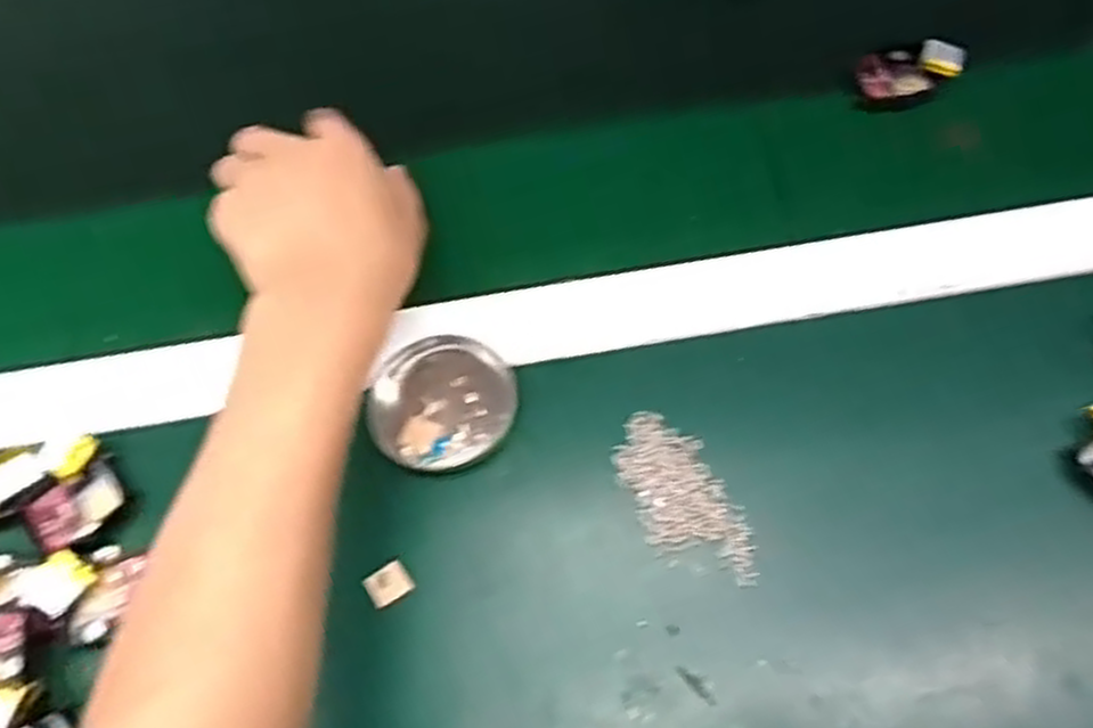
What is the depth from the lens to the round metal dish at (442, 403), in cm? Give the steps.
Edge pixels: (364, 403), (519, 403)
True span across the line of sight ≈ 7.3 cm
Span in the image = 519 − 364 = 155 px
Focal length ≈ 920 px
Distance = focal length × true span ÷ span in the image = 920 × 7.3 ÷ 155 = 43.3 cm
